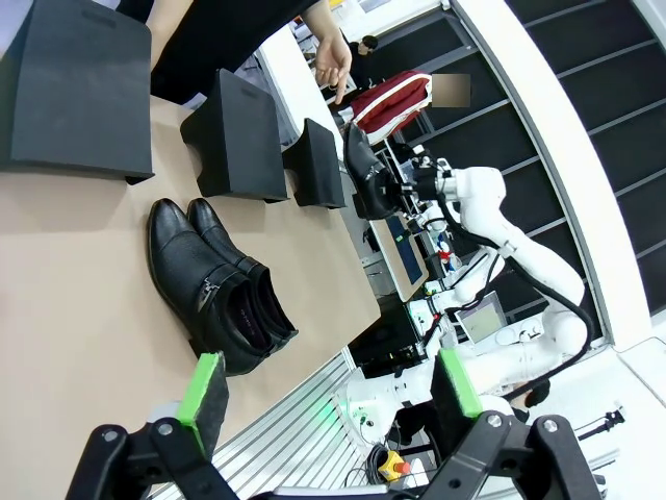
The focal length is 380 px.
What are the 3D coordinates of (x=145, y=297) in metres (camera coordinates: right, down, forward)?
(-0.243, 0.054, 0.448)

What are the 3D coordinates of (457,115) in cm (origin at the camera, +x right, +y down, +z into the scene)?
(155.0, -174.6, 430.2)

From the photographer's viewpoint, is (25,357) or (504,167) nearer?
(25,357)

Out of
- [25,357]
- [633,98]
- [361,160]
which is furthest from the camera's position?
[633,98]

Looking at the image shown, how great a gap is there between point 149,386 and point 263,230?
44.9cm

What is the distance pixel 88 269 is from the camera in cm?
38.3

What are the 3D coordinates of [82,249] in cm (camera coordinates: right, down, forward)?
(-29.7, -0.8, 38.1)

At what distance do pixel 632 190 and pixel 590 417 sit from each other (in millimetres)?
2554

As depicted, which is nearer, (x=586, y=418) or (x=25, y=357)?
(x=25, y=357)

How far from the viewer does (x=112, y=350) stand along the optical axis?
37.3cm

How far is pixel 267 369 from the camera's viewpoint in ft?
2.03

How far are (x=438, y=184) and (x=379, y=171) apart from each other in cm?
16.2

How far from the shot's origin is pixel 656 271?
323.3 cm

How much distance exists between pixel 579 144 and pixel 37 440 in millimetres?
4742

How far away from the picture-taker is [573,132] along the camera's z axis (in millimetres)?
3548

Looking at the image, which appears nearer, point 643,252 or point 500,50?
point 643,252

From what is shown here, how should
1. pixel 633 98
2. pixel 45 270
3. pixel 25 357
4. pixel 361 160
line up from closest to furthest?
pixel 25 357, pixel 45 270, pixel 361 160, pixel 633 98

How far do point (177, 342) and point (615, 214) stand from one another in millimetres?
4553

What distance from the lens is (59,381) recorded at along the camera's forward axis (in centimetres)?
29.6

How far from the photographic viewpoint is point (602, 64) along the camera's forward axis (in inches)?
126.46

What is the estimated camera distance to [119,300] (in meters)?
0.41

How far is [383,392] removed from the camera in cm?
103.5

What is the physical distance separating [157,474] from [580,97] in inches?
189.61
